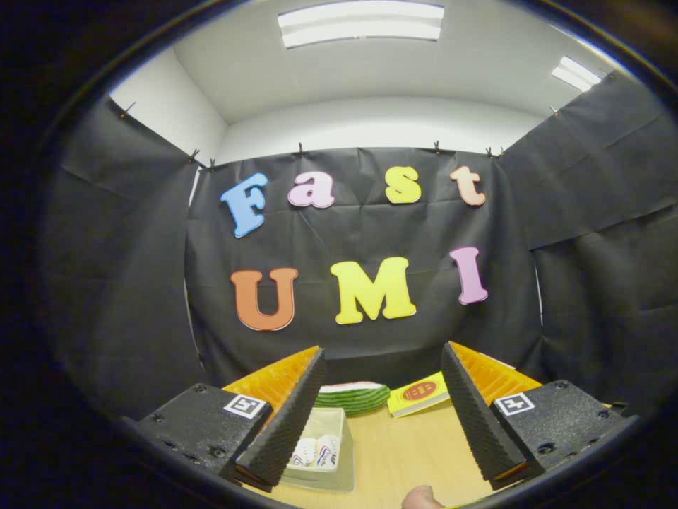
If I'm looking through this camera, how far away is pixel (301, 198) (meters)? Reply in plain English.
Measured from the camera, pixel (301, 198) is 1.080 m away.
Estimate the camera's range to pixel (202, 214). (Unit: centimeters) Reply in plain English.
The distance between the lens and pixel (202, 214) is 107.7 cm.
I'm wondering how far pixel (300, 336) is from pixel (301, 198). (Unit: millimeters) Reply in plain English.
The actual distance between pixel (301, 198) and pixel (300, 336) is close to 729 mm.
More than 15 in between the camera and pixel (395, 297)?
yes
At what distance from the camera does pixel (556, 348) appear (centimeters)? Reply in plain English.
The z-distance from the camera to pixel (556, 348) is 63.7 cm.
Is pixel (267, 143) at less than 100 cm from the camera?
no
